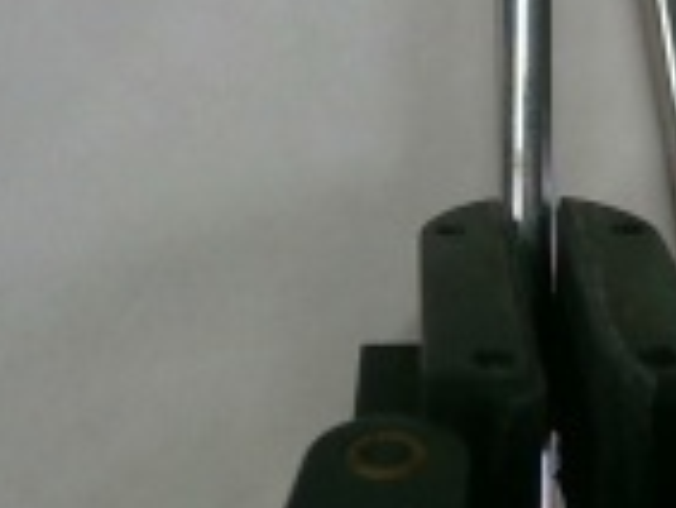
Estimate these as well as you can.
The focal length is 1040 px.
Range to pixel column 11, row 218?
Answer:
Somewhere near 12.2 centimeters.
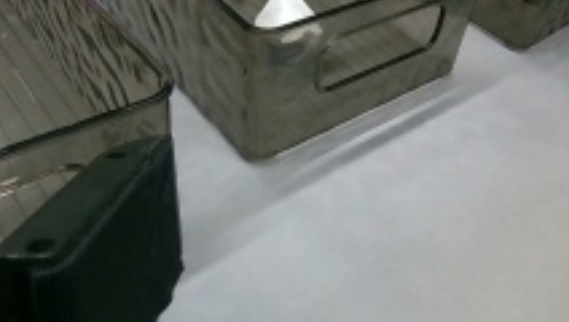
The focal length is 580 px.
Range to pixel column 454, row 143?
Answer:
Somewhere near 30.4 centimeters.
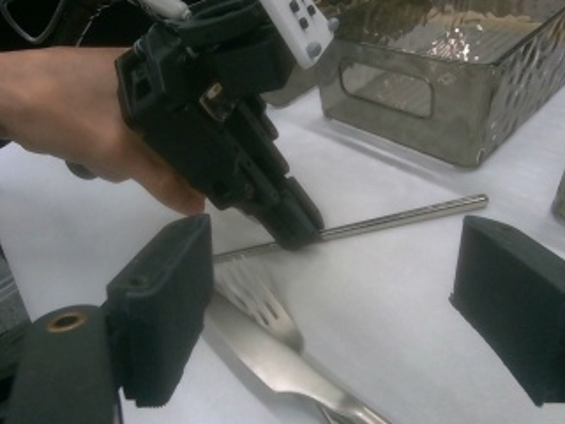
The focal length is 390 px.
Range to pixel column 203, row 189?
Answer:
Somewhere near 18.7 centimeters.
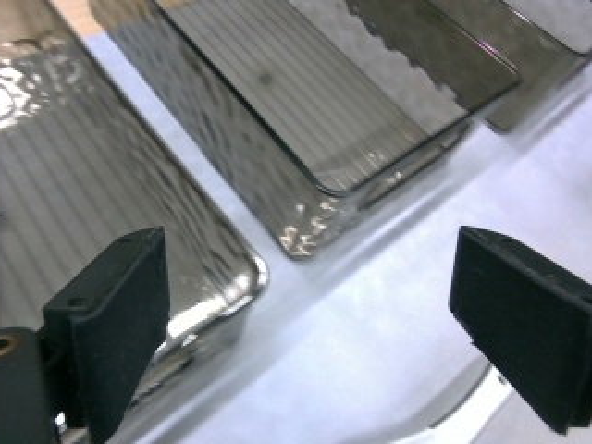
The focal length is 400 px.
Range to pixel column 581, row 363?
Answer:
Somewhere near 6.7 centimeters.
